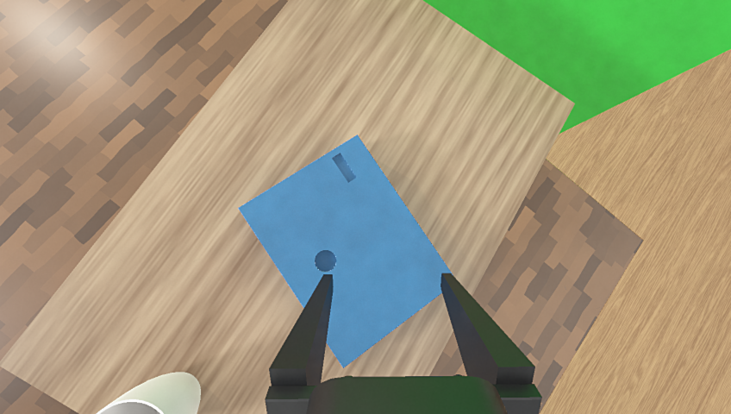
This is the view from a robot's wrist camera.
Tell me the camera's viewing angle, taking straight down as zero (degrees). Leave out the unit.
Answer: 10
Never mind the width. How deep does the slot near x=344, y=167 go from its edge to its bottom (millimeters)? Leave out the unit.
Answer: 3
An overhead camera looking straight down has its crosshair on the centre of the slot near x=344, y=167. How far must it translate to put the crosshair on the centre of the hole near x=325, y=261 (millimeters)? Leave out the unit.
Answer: 72
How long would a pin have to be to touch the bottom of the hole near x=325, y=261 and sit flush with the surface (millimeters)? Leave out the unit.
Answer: 7
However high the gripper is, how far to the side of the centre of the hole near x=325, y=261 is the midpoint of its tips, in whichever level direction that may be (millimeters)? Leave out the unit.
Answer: 37
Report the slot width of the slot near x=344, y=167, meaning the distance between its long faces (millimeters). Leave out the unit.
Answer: 8
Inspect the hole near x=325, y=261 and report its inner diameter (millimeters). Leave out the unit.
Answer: 16
